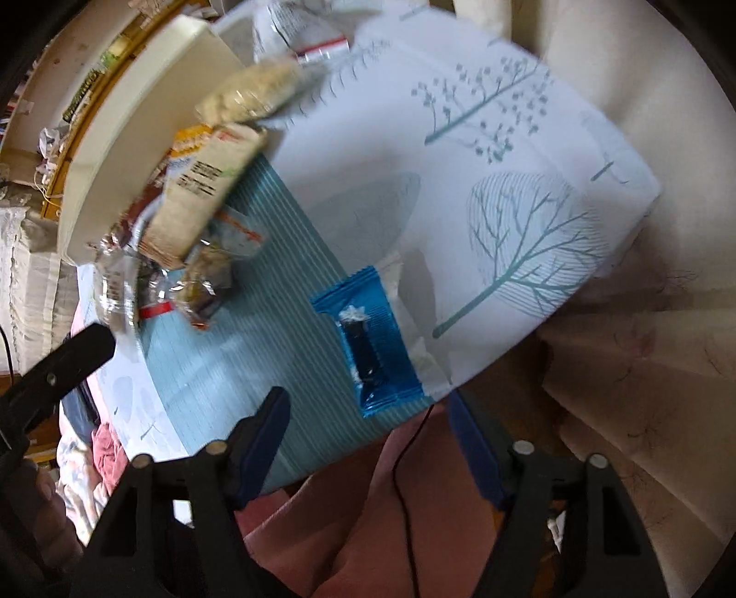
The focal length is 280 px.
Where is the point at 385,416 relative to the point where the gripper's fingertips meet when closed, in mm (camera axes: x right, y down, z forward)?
(8, 21, 29)

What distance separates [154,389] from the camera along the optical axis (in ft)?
0.726

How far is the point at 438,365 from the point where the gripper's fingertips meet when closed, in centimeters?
4.3

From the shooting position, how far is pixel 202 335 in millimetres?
196

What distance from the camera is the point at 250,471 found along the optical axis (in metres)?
0.074

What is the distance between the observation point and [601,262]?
0.404 ft

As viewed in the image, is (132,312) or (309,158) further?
(132,312)

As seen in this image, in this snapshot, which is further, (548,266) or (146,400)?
(146,400)

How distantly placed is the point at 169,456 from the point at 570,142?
451 mm

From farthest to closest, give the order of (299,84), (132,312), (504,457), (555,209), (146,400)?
(146,400) > (132,312) > (299,84) > (555,209) > (504,457)

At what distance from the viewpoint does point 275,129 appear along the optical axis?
0.177 meters

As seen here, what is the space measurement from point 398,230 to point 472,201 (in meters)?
0.046

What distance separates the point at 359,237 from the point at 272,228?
0.207 ft

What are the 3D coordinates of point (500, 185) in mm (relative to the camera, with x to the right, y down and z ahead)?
(76, -76, 138)

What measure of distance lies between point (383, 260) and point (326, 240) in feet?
0.125

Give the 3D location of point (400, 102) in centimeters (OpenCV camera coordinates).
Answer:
(2.1, -14.8, 15.1)

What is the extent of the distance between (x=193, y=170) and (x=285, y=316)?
14.2 cm

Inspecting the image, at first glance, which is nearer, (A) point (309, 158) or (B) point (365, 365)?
(B) point (365, 365)

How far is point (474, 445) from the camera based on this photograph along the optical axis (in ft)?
0.288

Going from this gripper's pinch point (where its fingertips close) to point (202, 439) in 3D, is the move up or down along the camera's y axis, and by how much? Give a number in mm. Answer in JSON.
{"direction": "down", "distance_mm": 72}

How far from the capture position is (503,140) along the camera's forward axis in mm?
135

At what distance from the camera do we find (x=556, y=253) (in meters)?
0.131

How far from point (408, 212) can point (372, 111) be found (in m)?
0.085

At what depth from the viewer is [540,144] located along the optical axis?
129 mm

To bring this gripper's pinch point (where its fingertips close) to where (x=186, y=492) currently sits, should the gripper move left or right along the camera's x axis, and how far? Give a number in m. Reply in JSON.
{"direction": "left", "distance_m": 0.058}

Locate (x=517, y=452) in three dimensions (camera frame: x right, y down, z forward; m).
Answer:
(0.045, 0.042, 0.071)

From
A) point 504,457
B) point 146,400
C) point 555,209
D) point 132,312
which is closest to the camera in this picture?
point 504,457
